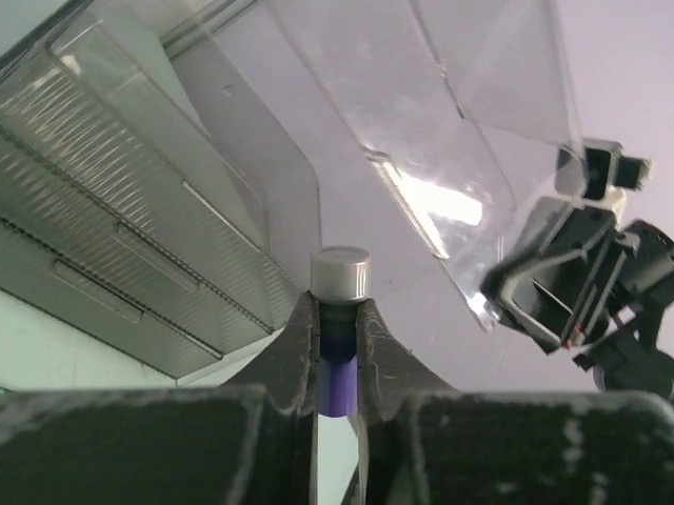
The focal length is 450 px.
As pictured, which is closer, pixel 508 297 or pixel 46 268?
pixel 508 297

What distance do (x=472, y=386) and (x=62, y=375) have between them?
553 mm

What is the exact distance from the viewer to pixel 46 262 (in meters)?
0.318

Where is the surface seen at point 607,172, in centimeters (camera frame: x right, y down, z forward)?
(19.9, -5.9, 32.6)

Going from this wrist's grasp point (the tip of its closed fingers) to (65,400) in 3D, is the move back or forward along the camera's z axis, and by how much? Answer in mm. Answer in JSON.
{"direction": "back", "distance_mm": 114}

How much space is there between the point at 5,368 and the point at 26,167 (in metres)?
0.125

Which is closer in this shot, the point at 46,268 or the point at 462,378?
the point at 46,268

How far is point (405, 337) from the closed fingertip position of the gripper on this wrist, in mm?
574

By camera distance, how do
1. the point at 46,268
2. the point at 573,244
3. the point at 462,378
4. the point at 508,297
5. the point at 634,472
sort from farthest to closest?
the point at 462,378
the point at 46,268
the point at 573,244
the point at 508,297
the point at 634,472

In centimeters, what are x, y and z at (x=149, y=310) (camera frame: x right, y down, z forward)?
(-16.0, 5.0, 38.9)

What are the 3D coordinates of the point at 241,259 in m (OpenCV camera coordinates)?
(-0.079, 0.006, 0.378)

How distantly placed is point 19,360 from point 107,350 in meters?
0.068

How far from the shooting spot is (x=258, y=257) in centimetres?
38.2

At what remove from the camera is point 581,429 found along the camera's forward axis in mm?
32

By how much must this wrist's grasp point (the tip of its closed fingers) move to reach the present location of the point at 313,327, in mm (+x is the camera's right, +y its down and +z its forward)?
(-9, 0, -38)

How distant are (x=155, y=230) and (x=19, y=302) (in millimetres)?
99

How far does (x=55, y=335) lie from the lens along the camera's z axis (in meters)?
0.319

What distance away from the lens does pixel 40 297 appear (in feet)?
1.048

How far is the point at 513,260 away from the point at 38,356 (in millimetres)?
318

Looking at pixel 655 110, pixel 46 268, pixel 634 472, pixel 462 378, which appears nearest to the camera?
pixel 634 472

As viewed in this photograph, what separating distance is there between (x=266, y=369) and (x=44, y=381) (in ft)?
0.925

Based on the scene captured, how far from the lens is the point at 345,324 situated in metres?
0.119

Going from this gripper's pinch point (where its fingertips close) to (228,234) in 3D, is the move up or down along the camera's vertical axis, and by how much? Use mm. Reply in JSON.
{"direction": "up", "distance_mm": 32}

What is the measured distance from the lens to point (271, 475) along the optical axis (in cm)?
3.9

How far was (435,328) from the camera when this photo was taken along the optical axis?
68.9 cm

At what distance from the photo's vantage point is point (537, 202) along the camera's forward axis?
0.348 metres

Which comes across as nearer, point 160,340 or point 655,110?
point 160,340
